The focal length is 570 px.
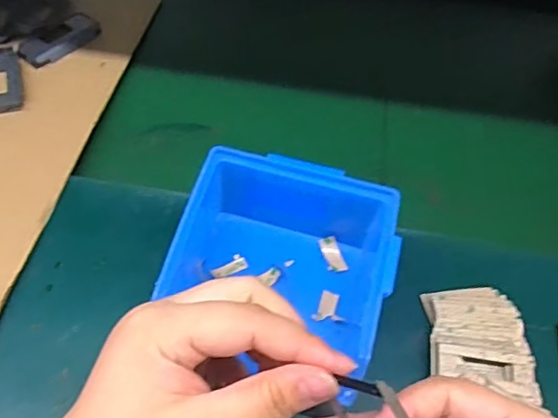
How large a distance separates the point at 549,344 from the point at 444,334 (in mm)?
72

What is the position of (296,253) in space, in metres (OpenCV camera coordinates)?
(0.010, 0.032, 0.399)

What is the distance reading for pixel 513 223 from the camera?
44.9 centimetres

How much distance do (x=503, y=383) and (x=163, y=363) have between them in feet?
0.735

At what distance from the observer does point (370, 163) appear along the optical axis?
47.8cm

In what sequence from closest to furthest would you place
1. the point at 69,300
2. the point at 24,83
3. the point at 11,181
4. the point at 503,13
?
1. the point at 69,300
2. the point at 11,181
3. the point at 24,83
4. the point at 503,13

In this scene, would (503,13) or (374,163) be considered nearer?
(374,163)

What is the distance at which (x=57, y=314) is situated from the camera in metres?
0.358

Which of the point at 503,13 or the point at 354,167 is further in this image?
the point at 503,13

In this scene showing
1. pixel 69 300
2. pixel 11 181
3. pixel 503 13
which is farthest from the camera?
pixel 503 13

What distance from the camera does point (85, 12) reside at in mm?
532

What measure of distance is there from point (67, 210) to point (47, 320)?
0.085 m

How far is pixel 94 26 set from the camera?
518 millimetres

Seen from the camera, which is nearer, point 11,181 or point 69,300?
point 69,300

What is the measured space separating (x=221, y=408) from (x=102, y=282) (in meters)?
0.188

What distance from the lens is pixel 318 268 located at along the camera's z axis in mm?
395

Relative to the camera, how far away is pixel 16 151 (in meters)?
0.421

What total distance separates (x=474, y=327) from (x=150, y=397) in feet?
0.760

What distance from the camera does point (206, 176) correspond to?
0.359 m

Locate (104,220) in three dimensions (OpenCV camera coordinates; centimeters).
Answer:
(-12.6, 0.9, 39.9)

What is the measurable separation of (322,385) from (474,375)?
0.168 meters

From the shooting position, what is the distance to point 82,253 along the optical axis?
383mm

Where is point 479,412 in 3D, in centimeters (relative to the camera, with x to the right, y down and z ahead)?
(8.4, 8.8, 25.1)
